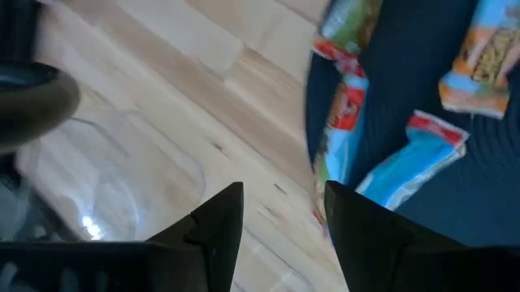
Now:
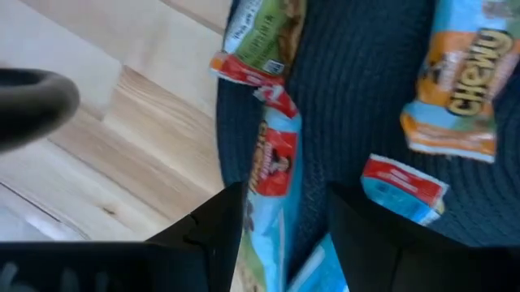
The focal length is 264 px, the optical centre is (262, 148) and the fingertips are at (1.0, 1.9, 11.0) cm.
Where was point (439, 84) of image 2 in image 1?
[467, 62]
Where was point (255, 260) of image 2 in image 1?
[325, 174]
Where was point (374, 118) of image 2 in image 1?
[419, 84]
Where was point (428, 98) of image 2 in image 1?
[459, 71]
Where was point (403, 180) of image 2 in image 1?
[436, 129]
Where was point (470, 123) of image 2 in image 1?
[488, 90]
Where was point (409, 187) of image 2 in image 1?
[439, 134]
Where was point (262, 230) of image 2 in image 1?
[334, 152]
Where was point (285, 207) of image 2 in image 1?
[351, 141]
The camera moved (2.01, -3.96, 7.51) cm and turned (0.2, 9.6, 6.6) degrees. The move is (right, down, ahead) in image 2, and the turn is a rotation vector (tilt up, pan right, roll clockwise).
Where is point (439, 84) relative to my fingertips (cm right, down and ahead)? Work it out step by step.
Match in image 1: (467, 62)
Lens distortion: small
Corrected for the turn = (467, 62) rotated by (-0.2, -9.6, -6.6) degrees = (394, 53)
Parallax in x = 394 - 439 = -45 px
Pixels from centre = 394 - 262 = 132 px
Depth = (focal length * move right - pixels from centre * move ahead) / parallax = (264 * 2.01 - 132 * 7.51) / (-45) = (530.64 - 991.32) / (-45) = -460.68 / (-45) = 10.2 cm
Right of the camera = (x - centre x) * depth / focal length = (439 - 262) * 10.2 / 264 = 6.8 cm
Down from the camera = (y - centre y) * depth / focal length = (84 - 148) * 10.2 / 264 = -2.5 cm
Offset = (right, down, depth) - fingertips = (6.8, -2.5, 10.2) - (1.0, 1.9, 11.0) = (5.8, -4.4, -0.8) cm
Between the fingers? no
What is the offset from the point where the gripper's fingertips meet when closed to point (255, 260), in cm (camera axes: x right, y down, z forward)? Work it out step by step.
Match in image 1: (325, 174)
Lens distortion: small
Corrected for the turn = (325, 174) rotated by (-0.2, -9.6, -6.6) degrees = (282, 170)
Parallax in y = 170 - 260 = -90 px
Pixels from centre = 170 - 148 = 22 px
Depth = (focal length * move down - pixels from centre * move ahead) / parallax = (264 * (-3.96) - 22 * 7.51) / (-90) = (-1045.44 - 165.22) / (-90) = -1210.66 / (-90) = 13.5 cm
Right of the camera = (x - centre x) * depth / focal length = (255 - 262) * 13.5 / 264 = -0.4 cm
Down from the camera = (y - centre y) * depth / focal length = (260 - 148) * 13.5 / 264 = 5.7 cm
Offset = (right, down, depth) - fingertips = (-0.4, 5.7, 13.5) - (1.0, 1.9, 11.0) = (-1.4, 3.8, 2.5) cm
Between the fingers? no
